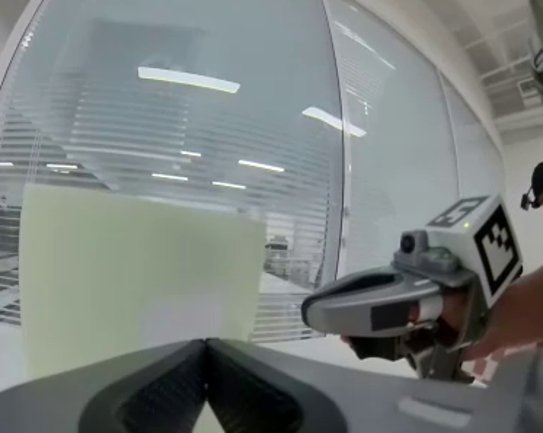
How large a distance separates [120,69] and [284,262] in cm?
70.0

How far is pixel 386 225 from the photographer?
32.22 inches

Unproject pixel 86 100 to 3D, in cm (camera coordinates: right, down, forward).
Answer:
(-43.4, -31.3, 38.8)

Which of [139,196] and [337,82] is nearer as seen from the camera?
[139,196]

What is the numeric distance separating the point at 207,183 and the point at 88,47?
529mm

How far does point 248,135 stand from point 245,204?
188 millimetres

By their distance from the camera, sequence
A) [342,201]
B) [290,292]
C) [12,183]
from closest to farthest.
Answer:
[12,183] → [290,292] → [342,201]

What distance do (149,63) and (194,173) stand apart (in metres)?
0.341

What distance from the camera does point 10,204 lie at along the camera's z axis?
28.2 cm

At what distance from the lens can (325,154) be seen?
701 millimetres

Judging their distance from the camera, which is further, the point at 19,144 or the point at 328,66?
the point at 328,66

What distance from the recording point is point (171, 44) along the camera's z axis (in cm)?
49.7

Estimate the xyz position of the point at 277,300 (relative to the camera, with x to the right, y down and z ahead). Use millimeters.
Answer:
(24, 237, 613)

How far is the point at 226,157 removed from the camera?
0.557 metres

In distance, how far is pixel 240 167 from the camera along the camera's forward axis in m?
0.574

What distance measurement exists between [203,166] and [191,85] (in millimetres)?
234

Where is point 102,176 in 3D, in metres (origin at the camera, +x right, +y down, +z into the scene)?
(-0.386, -0.105, 0.409)

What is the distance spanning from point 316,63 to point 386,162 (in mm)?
430

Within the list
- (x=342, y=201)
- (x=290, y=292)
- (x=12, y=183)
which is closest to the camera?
(x=12, y=183)

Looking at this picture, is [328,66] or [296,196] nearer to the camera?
[296,196]

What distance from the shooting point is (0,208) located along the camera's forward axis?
265 mm

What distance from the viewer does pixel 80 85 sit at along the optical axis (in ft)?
1.240

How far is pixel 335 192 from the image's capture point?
2.324 ft
